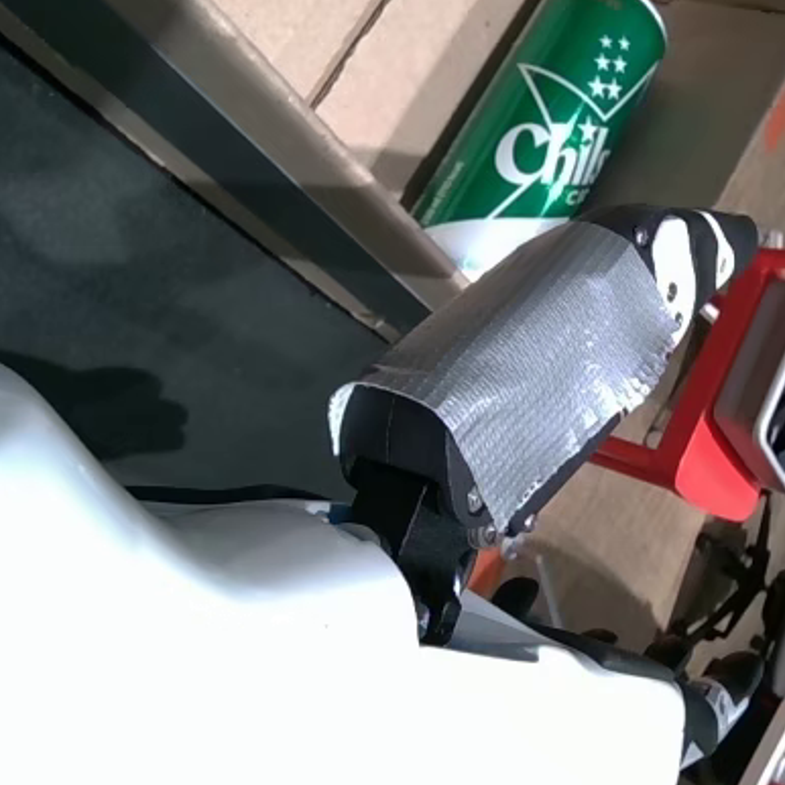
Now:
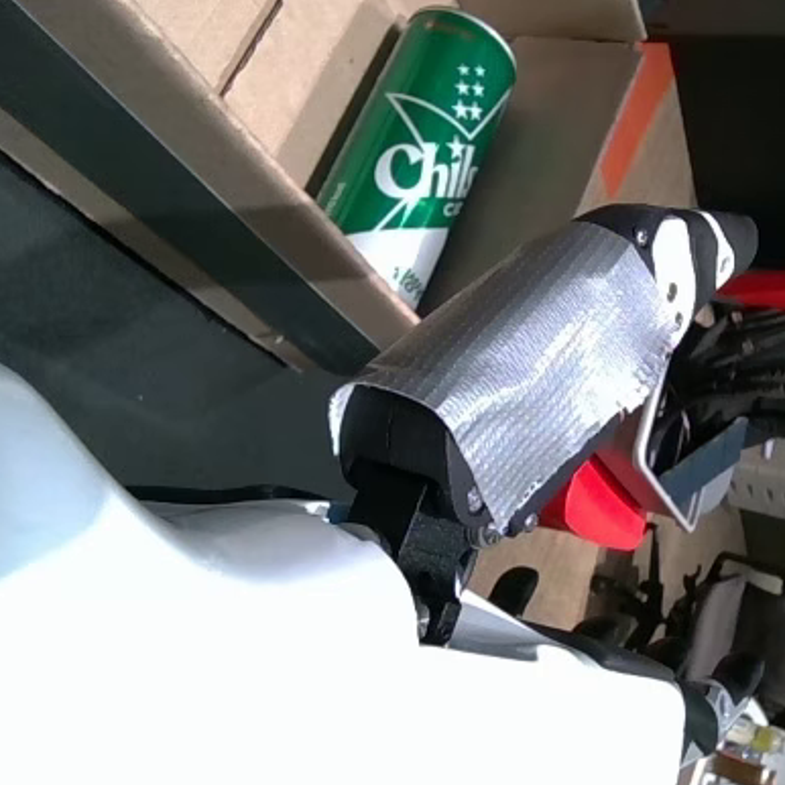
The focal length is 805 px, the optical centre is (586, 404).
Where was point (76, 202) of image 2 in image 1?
[181, 174]
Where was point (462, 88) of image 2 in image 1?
[602, 63]
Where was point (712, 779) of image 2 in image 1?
out of view
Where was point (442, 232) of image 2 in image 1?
[562, 221]
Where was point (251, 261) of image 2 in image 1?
[347, 253]
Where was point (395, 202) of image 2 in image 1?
[514, 188]
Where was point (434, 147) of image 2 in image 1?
[563, 128]
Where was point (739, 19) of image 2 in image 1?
out of view
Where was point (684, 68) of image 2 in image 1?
out of view
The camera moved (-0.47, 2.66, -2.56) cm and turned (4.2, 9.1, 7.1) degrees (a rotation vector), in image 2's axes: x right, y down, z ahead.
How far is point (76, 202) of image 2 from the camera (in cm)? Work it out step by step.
In image 1: (181, 174)
Lens distortion: small
Corrected for the turn = (181, 174) rotated by (-4.2, -9.1, -7.1) degrees = (-11, 281)
Shift in x = -11 - 76 = -87 px
Pixels from centre = -11 - 586 = -597 px
Depth = (focal length × move right - pixels from centre × move ahead) / shift = (805 × (-0.47) - (-597) × (-2.56)) / (-87) = (-378.35 - 1528.32) / (-87) = -1906.67 / (-87) = 21.9 cm
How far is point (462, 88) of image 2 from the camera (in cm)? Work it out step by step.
In image 1: (602, 63)
Lens distortion: small
Corrected for the turn = (602, 63) rotated by (-4.2, -9.1, -7.1) degrees = (437, 135)
Shift in y = 135 - 88 = 47 px
Pixels from centre = 135 - 404 = -269 px
Depth = (focal length × move down - pixels from centre × move ahead) / shift = (805 × 2.66 - (-269) × (-2.56)) / 47 = (2141.3 - 688.64) / 47 = 1452.66 / 47 = 30.9 cm
